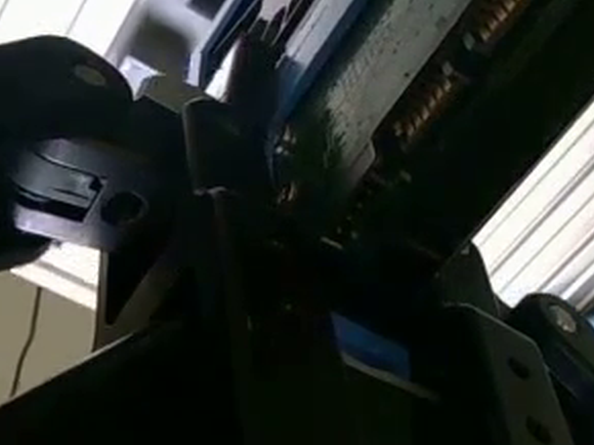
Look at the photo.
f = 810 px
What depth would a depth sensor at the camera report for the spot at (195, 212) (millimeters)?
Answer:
around 100 millimeters
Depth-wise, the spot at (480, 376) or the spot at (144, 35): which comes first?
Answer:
the spot at (480, 376)
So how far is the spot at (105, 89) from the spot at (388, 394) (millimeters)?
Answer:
around 54 millimeters
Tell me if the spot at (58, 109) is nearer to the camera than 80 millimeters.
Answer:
no
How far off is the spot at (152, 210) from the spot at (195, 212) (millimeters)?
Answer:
around 15 millimeters
